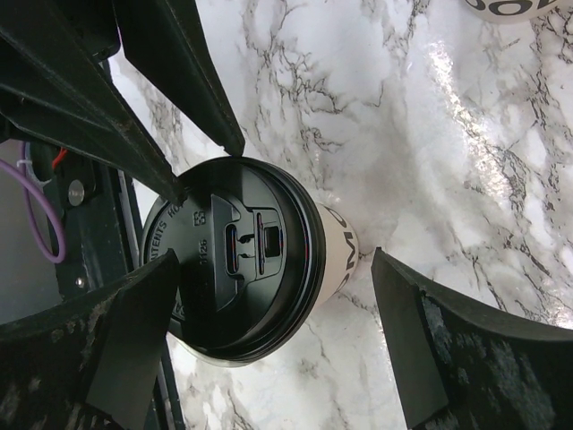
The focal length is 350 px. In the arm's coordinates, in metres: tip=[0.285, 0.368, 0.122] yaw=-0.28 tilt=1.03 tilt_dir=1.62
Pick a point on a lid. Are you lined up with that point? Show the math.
Lid: at (245, 235)
Spot straight below the gripper: (274, 263)
Gap right in the image ≈ -0.004 m
Gap up in the image ≈ 0.011 m
Image right, in the arm's axes = (cos(yaw), sin(yaw)) = (cos(-0.28), sin(-0.28)) = (0.961, -0.276)
Image up, in the arm's axes = (-sin(yaw), cos(yaw)) = (0.276, 0.961)
Move = gap right * image right + gap up * image up = -0.004 * (0.961, -0.276) + 0.011 * (0.276, 0.961) = (-0.001, 0.012) m
Target = tip + move = (0.285, 0.368) + (-0.001, 0.012) = (0.284, 0.380) m
Distance to move = sqrt((-0.001)^2 + 0.012^2) = 0.012 m
Lined up (within 0.02 m)? 0.012 < 0.02, so yes
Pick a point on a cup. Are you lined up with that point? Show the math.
Cup: at (514, 13)
Spot straight below the gripper: (274, 263)
Gap right in the image ≈ 0.100 m
Gap up in the image ≈ 0.130 m
Image right, in the arm's axes = (cos(yaw), sin(yaw)) = (cos(-0.28), sin(-0.28)) = (0.961, -0.276)
Image up, in the arm's axes = (-sin(yaw), cos(yaw)) = (0.276, 0.961)
Move = gap right * image right + gap up * image up = 0.100 * (0.961, -0.276) + 0.130 * (0.276, 0.961) = (0.132, 0.097) m
Target = tip + move = (0.285, 0.368) + (0.132, 0.097) = (0.417, 0.465) m
Distance to move = sqrt(0.132^2 + 0.097^2) = 0.164 m
Lined up (within 0.02 m)? 0.164 >= 0.02, so no
